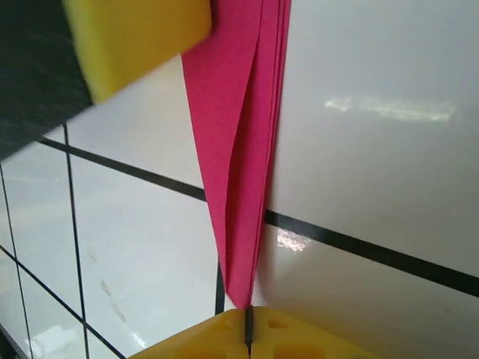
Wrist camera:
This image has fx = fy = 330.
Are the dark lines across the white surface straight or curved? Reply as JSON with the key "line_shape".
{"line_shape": "straight"}

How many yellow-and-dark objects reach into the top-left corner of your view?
There is one yellow-and-dark object in the top-left corner.

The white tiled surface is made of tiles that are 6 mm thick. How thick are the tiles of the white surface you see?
The tiles are 6 mm thick.

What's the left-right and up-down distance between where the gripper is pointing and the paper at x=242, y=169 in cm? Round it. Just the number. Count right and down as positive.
(0, -4)

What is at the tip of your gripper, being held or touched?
A pink folded sheet

